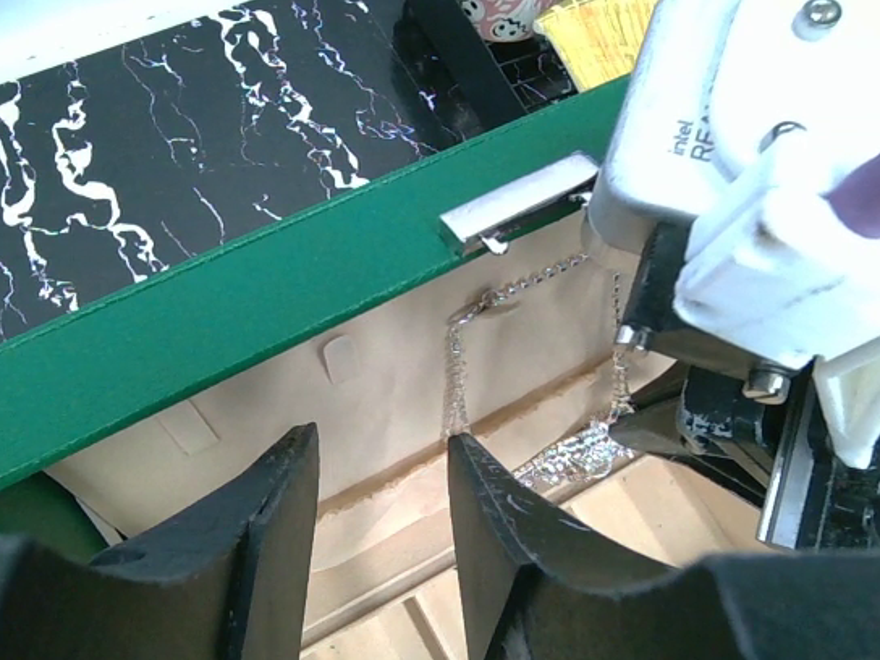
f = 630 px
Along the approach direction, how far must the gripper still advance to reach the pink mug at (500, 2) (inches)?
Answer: Still 12.5in.
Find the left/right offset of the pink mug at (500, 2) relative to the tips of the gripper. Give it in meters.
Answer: 0.063m to the right.
